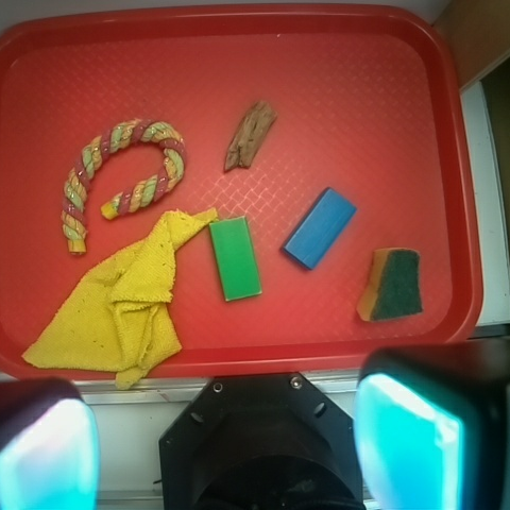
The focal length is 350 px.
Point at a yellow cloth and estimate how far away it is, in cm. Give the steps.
Location: (124, 302)
Edge pixels: (87, 369), (212, 208)
Span in the image = √((212 - 87)² + (369 - 208)²) = 204 px
Real span ≈ 15.5 cm
Distance from the camera = focal length × real span / span in the image = 350 × 15.5 / 204 = 26.6 cm
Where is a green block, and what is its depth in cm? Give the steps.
Location: (236, 258)
Edge pixels: (227, 219), (244, 297)
Span in the image = √((244 - 227)² + (297 - 219)²) = 80 px
Real span ≈ 6.0 cm
Distance from the camera = focal length × real span / span in the image = 350 × 6.0 / 80 = 26.2 cm
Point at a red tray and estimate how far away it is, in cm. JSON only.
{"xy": [384, 43], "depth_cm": 29.2}
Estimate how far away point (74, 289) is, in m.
0.271
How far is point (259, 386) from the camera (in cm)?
25.3
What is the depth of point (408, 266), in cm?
25.9
